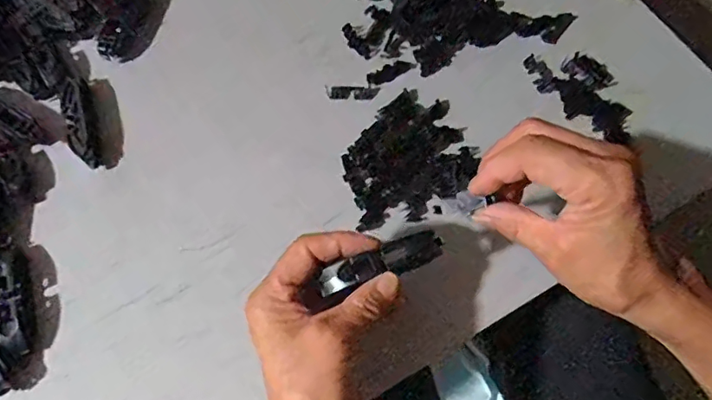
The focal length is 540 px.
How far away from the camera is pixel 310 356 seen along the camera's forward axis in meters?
0.273

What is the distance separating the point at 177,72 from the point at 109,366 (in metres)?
0.235

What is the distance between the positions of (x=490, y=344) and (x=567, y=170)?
0.293 meters

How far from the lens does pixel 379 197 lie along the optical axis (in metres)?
0.394

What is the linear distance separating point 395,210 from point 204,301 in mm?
153

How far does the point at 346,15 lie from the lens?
46.0 centimetres

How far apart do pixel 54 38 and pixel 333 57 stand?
9.04 inches

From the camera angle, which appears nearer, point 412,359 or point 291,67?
point 412,359

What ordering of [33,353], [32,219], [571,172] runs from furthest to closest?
[32,219] → [33,353] → [571,172]

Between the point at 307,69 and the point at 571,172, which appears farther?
the point at 307,69

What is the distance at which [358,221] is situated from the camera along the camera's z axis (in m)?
0.388

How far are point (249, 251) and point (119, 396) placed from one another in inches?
5.02

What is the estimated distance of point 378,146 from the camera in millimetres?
403

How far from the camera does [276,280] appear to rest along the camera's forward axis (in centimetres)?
29.8

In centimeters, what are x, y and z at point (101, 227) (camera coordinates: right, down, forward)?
(-18.8, 2.0, 39.7)

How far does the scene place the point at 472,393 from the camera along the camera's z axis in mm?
507

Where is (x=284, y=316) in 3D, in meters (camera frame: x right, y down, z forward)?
(-0.039, 0.063, 0.289)

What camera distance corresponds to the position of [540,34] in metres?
0.454

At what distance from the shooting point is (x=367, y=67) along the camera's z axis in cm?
43.9

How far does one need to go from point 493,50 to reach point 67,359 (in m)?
0.391

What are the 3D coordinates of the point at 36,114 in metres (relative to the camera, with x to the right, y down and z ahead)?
(-0.248, -0.066, 0.417)

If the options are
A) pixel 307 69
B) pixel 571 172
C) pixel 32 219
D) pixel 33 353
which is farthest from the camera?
pixel 307 69
